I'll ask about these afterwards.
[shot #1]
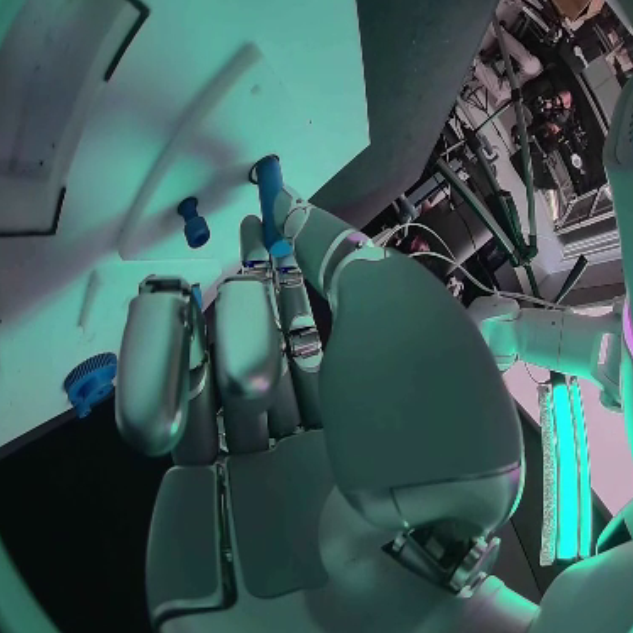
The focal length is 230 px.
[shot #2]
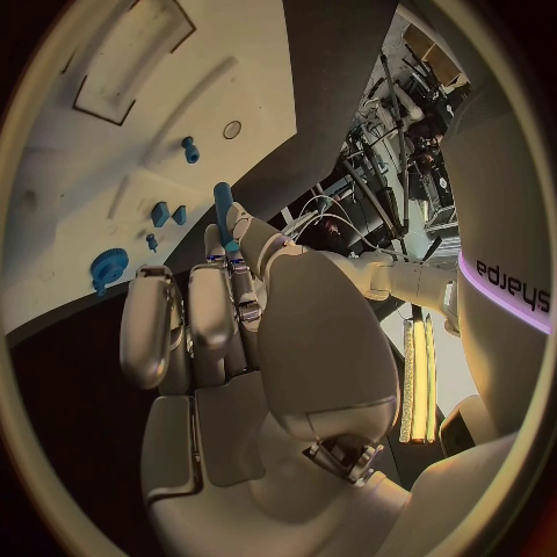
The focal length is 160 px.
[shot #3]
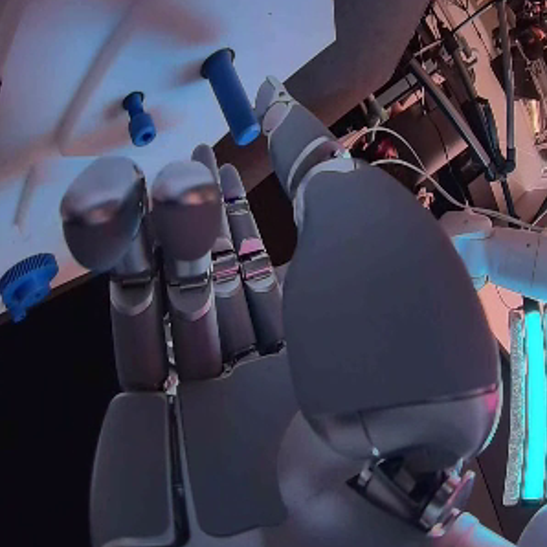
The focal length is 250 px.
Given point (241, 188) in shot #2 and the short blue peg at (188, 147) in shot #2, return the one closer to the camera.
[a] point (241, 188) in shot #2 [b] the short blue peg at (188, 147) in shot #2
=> b
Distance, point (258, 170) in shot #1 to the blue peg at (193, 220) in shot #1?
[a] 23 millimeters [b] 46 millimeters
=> b
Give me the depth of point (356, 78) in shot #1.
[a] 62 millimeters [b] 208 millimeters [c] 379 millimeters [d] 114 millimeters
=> d
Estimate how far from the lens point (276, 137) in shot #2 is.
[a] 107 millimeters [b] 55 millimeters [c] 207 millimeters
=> c
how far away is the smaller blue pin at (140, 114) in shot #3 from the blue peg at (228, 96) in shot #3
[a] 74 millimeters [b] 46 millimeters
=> b
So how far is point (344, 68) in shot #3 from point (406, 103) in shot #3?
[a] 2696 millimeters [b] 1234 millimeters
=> b
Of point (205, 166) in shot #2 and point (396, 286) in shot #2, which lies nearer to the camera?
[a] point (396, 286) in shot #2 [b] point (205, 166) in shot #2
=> b
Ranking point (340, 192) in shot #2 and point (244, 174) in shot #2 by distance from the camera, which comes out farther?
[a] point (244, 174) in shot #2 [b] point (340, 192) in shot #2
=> b
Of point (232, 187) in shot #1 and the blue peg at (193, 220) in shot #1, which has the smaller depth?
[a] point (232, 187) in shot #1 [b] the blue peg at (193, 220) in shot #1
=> b
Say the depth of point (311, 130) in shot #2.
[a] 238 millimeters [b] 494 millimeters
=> a
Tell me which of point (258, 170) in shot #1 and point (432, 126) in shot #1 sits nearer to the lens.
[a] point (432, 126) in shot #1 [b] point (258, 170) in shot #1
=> b
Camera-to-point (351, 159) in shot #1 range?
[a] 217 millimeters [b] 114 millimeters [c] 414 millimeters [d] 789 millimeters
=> a
